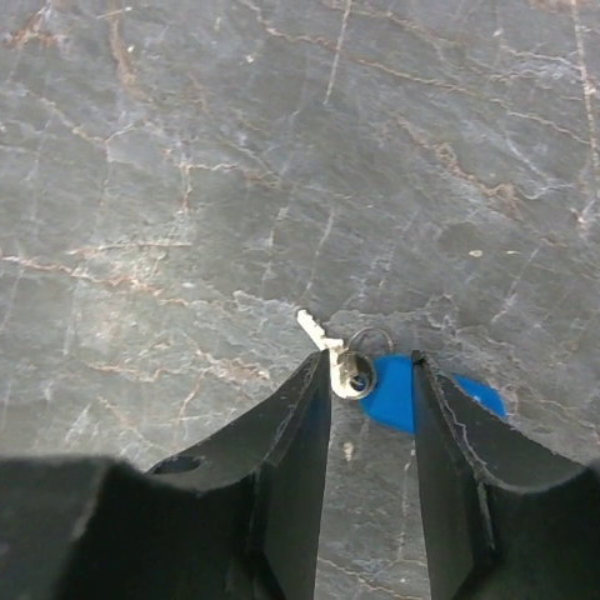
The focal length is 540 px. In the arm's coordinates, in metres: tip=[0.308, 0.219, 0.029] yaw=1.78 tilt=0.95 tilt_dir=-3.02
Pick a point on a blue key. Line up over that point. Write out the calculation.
Blue key: at (388, 403)
Spot straight below the gripper: (363, 359)
Error right in the picture ≈ 0.007 m
Error up in the picture ≈ -0.014 m
Picture right, in the arm's axes = (cos(yaw), sin(yaw)) = (cos(1.78), sin(1.78)) = (-0.208, 0.978)
Picture up, in the arm's axes = (-sin(yaw), cos(yaw)) = (-0.978, -0.208)
Move = error right * picture right + error up * picture up = 0.007 * (-0.208, 0.978) + (-0.014) * (-0.978, -0.208) = (0.012, 0.010) m
New position = tip + move = (0.308, 0.219) + (0.012, 0.010) = (0.320, 0.229) m
Length of the move = sqrt(0.012^2 + 0.010^2) = 0.016 m
Already lined up (within 0.02 m)? 0.016 < 0.02, so yes
